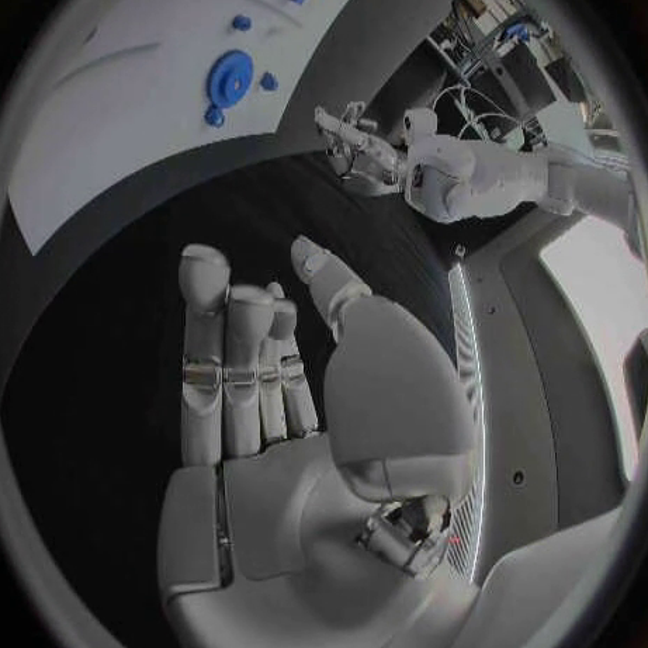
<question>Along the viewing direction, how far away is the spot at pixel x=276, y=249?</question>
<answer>82.2 centimeters</answer>
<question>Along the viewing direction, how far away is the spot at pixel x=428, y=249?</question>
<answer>212.5 centimeters</answer>
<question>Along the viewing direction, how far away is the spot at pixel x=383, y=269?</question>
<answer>130.6 centimeters</answer>
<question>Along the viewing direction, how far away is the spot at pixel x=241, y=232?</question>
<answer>73.4 centimeters</answer>
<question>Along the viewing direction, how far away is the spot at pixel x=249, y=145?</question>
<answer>26.5 centimeters</answer>
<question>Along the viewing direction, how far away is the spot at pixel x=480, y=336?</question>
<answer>168.1 centimeters</answer>
